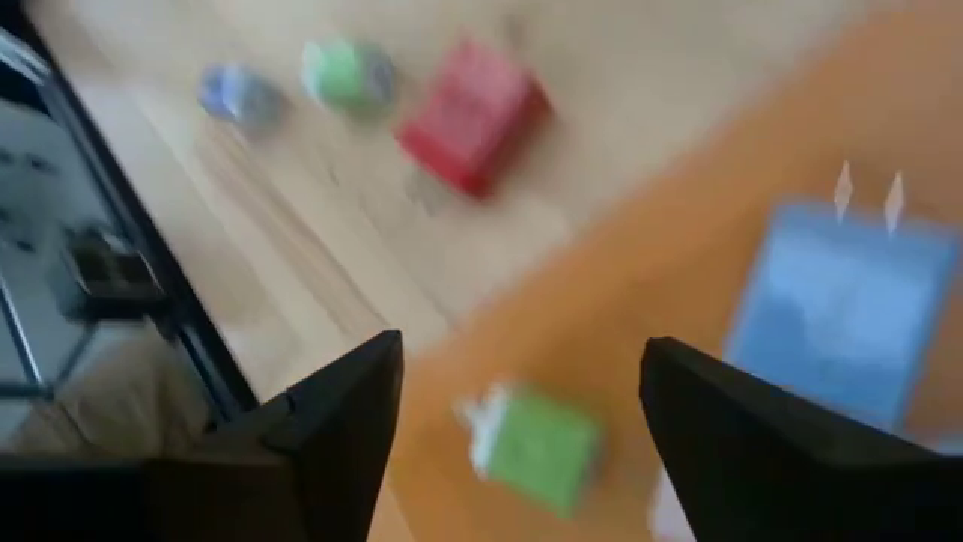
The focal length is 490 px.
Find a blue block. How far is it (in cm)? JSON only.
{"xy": [844, 295], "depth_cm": 13.5}
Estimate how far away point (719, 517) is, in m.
0.077
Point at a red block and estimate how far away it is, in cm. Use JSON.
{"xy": [486, 104], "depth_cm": 20.2}
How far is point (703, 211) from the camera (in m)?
0.183
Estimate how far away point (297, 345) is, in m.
0.268
